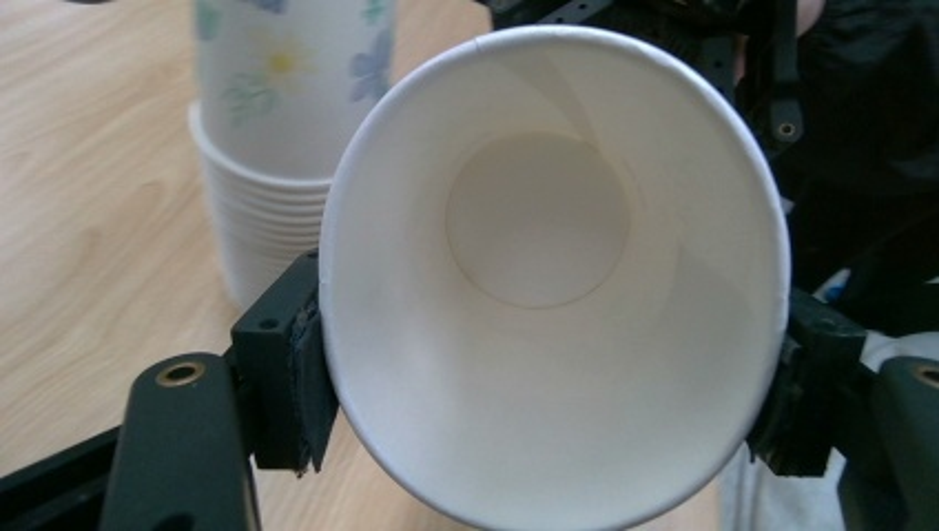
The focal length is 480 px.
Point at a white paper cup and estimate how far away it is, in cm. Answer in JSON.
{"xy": [556, 259], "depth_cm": 12.2}
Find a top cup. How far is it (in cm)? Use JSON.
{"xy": [295, 54], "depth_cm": 13.8}
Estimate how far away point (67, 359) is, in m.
0.20
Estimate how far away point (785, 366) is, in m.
0.07
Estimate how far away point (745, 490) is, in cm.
26.4
